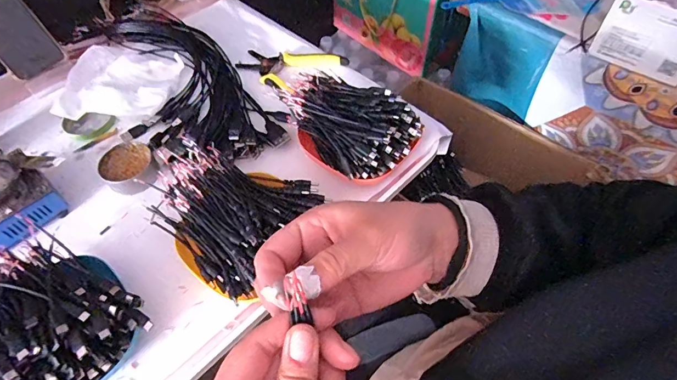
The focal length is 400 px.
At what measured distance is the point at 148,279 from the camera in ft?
1.42

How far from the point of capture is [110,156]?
507mm

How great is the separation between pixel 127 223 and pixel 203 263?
13.6cm

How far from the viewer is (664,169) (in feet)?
2.07

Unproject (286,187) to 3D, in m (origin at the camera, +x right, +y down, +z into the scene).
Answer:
(-0.057, -0.002, 0.443)

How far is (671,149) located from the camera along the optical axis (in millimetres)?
604

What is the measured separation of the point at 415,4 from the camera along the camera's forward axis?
877 mm

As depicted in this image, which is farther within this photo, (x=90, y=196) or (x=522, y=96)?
(x=522, y=96)

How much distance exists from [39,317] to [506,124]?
0.76 metres

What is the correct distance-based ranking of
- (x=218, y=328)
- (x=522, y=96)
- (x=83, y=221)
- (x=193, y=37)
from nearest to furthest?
(x=218, y=328) < (x=83, y=221) < (x=193, y=37) < (x=522, y=96)

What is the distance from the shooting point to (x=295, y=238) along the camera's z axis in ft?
0.84

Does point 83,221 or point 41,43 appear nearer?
point 83,221

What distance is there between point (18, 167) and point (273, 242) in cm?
38.4

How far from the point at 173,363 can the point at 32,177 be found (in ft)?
0.92

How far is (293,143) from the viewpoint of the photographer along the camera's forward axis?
514 millimetres

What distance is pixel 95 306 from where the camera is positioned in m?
0.36

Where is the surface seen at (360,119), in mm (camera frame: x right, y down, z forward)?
(26, -81, 465)

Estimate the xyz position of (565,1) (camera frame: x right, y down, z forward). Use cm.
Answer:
(36.8, -30.6, 65.5)

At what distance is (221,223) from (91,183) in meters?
0.23

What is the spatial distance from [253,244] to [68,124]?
0.37 metres

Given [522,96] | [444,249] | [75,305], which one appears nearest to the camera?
[444,249]

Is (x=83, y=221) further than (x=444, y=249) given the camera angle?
Yes

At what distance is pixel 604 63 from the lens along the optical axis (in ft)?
1.92
